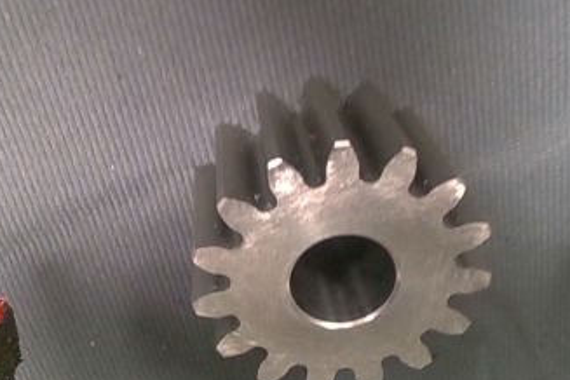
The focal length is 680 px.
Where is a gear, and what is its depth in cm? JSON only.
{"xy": [330, 264], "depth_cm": 9.8}
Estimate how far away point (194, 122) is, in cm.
10.6
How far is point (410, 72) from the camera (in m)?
0.10
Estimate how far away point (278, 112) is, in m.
0.10
